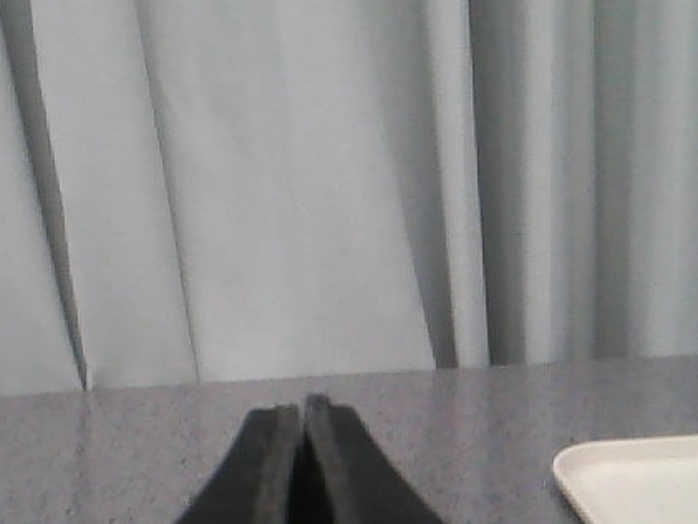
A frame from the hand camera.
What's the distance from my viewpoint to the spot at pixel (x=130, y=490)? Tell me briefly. The spot at pixel (x=130, y=490) has a depth from the camera of 451 millimetres.
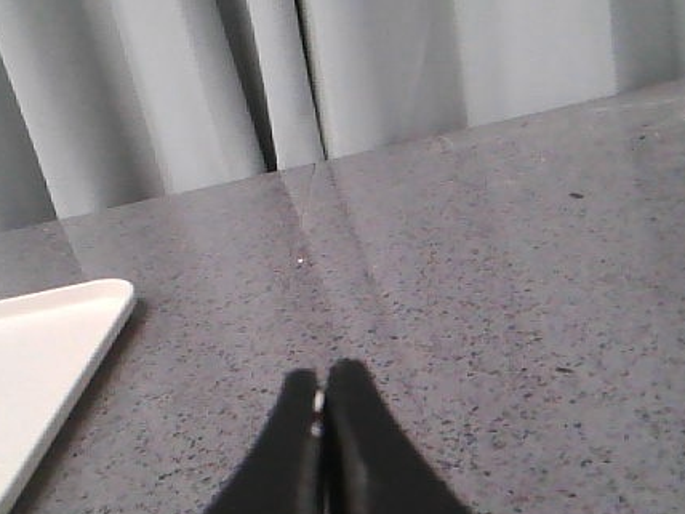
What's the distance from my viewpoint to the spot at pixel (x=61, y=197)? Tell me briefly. The spot at pixel (x=61, y=197) has a depth from the camera of 675 millimetres.
